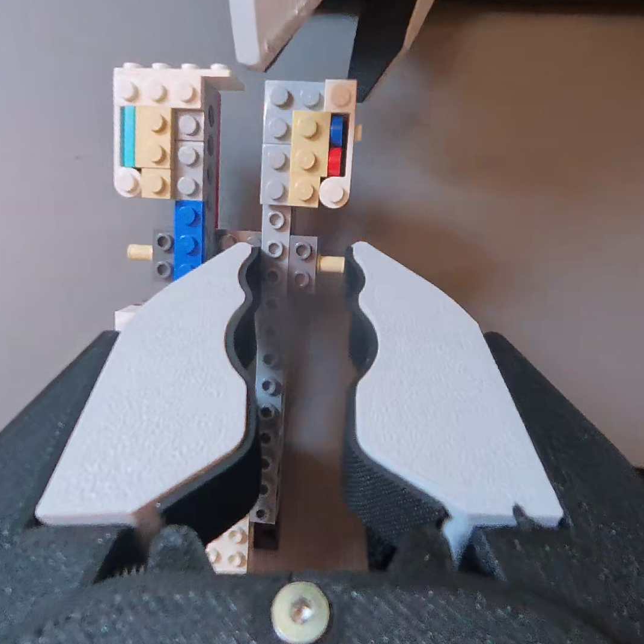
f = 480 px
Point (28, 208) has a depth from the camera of 15.6 cm.
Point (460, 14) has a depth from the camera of 19.3 cm.
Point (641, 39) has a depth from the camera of 21.7 cm.
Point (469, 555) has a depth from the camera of 6.8 cm.
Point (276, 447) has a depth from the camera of 14.7 cm.
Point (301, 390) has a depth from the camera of 18.5 cm.
